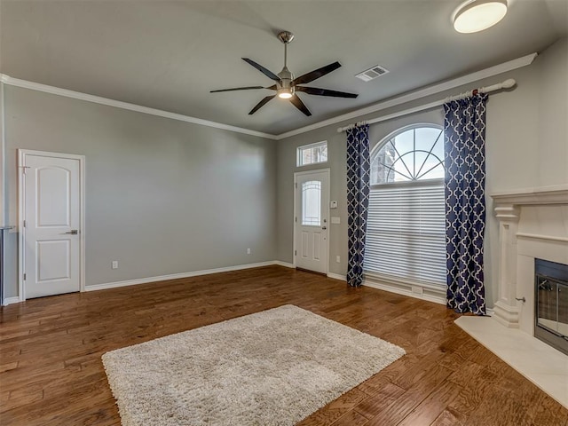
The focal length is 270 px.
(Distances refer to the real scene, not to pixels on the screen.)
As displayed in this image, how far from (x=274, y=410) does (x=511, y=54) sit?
4379mm

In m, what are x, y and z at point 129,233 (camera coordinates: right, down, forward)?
(-2.77, 0.37, 4.87)

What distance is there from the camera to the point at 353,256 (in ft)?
16.3

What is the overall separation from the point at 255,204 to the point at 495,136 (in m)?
4.67

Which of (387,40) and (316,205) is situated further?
(316,205)

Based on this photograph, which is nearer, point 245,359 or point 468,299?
point 245,359

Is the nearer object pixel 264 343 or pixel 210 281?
pixel 264 343

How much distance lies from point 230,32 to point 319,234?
403cm

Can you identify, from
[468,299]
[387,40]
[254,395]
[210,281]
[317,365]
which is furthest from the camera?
[210,281]

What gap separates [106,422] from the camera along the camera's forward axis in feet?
5.71

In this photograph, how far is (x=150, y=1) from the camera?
2.42 meters

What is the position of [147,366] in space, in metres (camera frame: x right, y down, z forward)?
(-1.16, 1.31, 2.33)

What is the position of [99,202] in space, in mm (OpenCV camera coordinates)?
(-3099, -172, 4590)

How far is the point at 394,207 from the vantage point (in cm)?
456

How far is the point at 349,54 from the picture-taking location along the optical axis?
10.6 ft

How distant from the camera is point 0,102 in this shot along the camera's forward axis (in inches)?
150

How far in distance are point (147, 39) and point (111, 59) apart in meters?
0.74

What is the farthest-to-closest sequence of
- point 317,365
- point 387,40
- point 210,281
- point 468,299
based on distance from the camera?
point 210,281, point 468,299, point 387,40, point 317,365

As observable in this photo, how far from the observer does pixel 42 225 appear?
415 cm

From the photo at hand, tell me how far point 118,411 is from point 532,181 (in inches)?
178

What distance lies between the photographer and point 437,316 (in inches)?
138

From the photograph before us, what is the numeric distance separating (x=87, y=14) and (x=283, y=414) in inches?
151

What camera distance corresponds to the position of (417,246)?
4293mm
